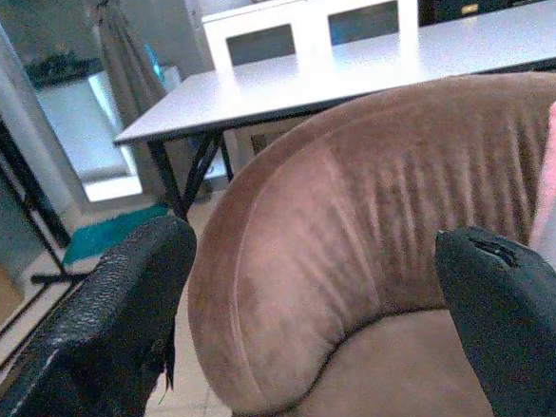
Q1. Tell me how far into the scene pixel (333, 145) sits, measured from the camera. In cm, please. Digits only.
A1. 64.5

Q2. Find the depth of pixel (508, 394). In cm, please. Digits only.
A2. 7.1

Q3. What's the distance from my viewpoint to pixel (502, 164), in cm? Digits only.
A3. 60.5

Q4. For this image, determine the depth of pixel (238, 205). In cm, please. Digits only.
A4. 58.9

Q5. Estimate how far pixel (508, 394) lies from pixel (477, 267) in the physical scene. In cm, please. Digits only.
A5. 2.4

